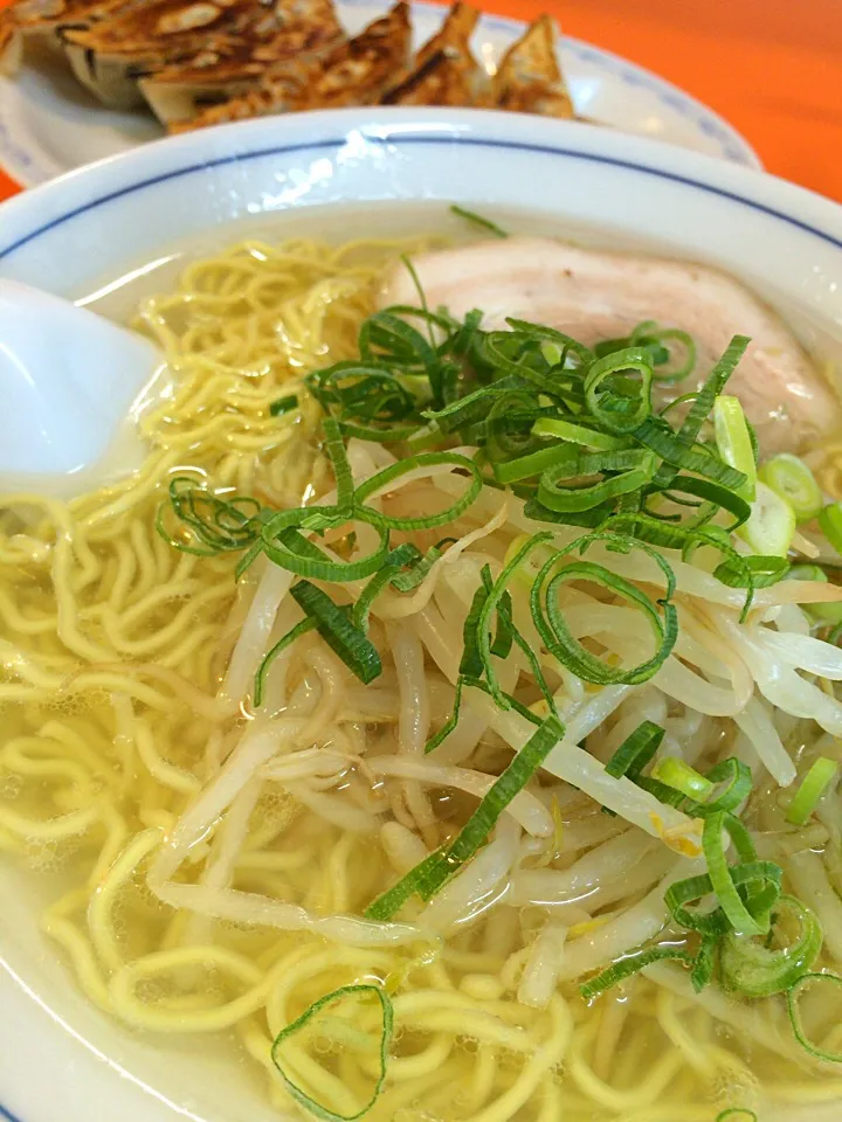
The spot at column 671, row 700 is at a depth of 18.6cm.
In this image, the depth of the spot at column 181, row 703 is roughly 19.9cm.
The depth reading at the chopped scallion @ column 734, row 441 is 19.0cm.
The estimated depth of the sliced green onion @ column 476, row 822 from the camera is 17.1cm.
